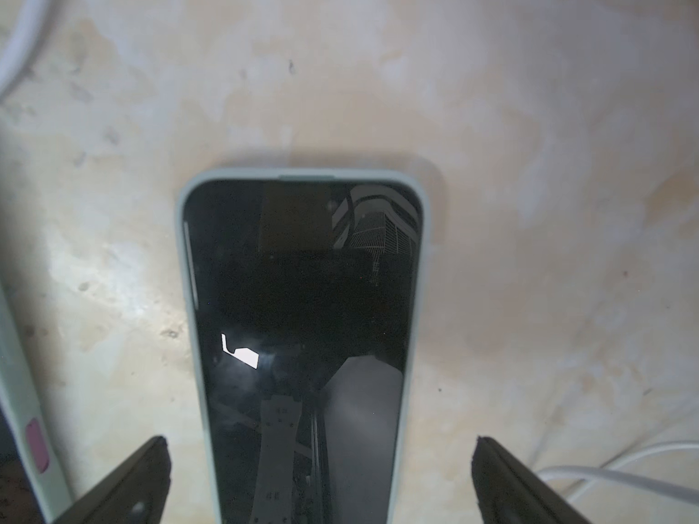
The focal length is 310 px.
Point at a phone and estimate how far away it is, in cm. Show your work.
Location: (302, 309)
Edge pixels: (191, 344), (414, 344)
Span in the image = 414 - 191 = 223 px
True span ≈ 8.0 cm
Depth = focal length · true span / span in the image = 310 · 8.0 / 223 = 11.1 cm
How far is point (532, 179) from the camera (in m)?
0.102
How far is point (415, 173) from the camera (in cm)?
9.8
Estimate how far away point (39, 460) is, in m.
0.112
